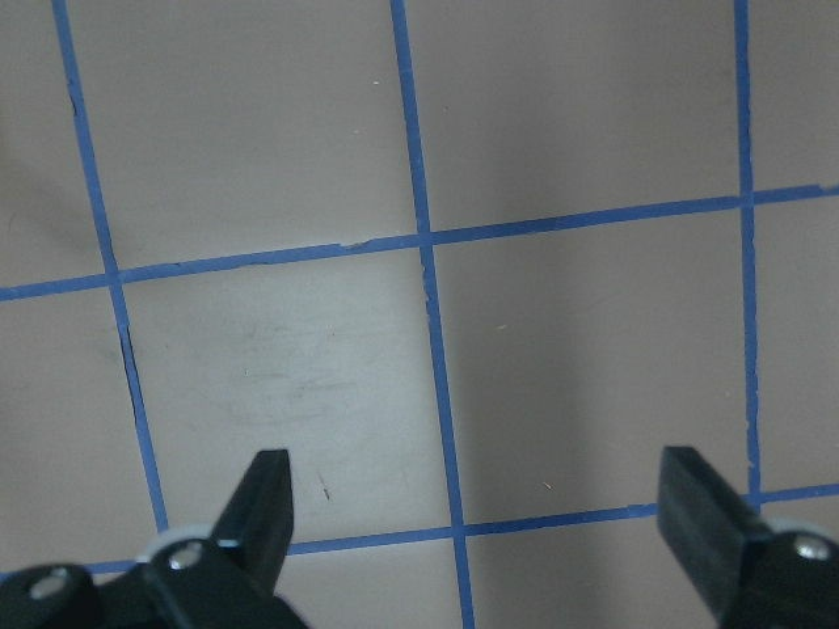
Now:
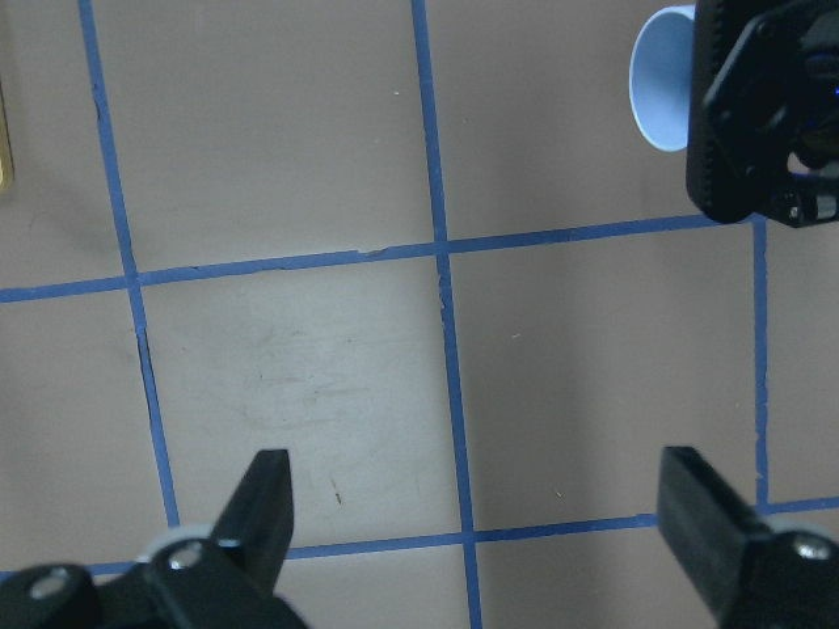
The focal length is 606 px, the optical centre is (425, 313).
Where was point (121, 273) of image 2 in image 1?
[101, 270]
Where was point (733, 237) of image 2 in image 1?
[721, 223]
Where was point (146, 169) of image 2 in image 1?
[124, 165]
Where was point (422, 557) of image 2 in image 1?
[412, 552]
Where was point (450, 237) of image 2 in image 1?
[433, 228]
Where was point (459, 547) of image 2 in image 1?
[449, 541]
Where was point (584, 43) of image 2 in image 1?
[565, 28]
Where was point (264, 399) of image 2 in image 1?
[249, 395]
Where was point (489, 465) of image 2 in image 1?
[478, 458]
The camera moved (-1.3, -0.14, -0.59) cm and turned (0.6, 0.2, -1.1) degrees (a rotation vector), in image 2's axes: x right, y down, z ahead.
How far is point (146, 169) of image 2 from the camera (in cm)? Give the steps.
Match in image 1: (124, 165)
Lens distortion: small
Without the rotation = (124, 165) rotated by (-0.6, -0.2, 1.1) degrees = (125, 166)
Disparity in x = 125 − 146 = -21 px
Pixels from centre = 125 − 425 = -300 px
Depth = (focal length × move right − pixels from centre × move ahead) / disparity = (606 × (-1.3) − (-300) × (-0.59)) / (-21) = (-787.8 − 177) / (-21) = -964.8 / (-21) = 45.9 cm
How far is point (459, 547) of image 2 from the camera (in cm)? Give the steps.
Match in image 1: (449, 541)
Lens distortion: small
Without the rotation = (449, 541) rotated by (-0.6, -0.2, 1.1) degrees = (443, 549)
Disparity in x = 443 − 459 = -16 px
Pixels from centre = 443 − 425 = 18 px
Depth = (focal length × move right − pixels from centre × move ahead) / disparity = (606 × (-1.3) − 18 × (-0.59)) / (-16) = (-787.8 − (-10.62)) / (-16) = -777.18 / (-16) = 48.6 cm
